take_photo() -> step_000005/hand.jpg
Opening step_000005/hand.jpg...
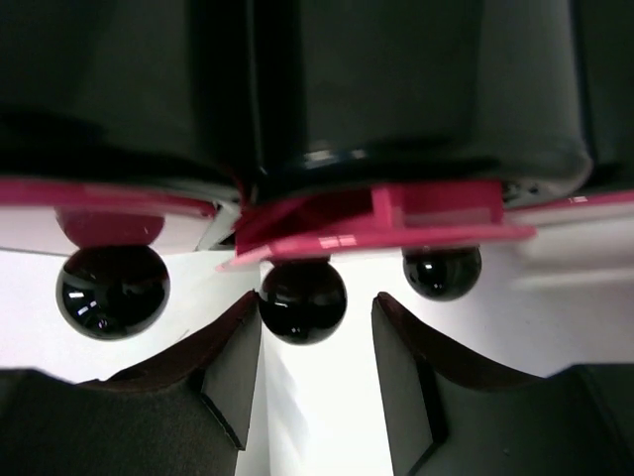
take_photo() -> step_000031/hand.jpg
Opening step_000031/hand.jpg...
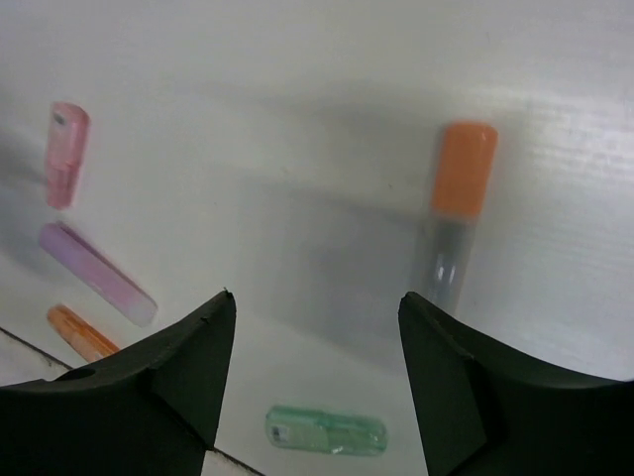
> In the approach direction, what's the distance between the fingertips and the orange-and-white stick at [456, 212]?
5.1 centimetres
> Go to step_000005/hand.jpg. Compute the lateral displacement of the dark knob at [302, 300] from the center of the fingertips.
left: 0.4 centimetres
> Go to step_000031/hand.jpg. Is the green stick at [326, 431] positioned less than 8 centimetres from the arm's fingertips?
no
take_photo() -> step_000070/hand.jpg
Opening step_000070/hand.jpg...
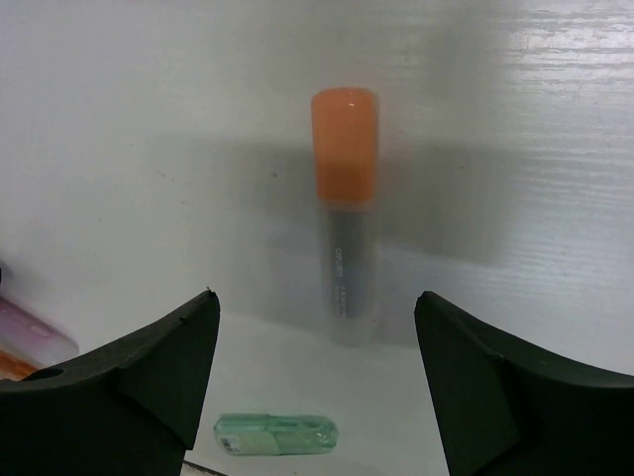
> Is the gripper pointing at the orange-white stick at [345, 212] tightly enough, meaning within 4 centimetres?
yes
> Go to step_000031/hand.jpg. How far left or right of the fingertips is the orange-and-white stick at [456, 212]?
right: 6.7 centimetres
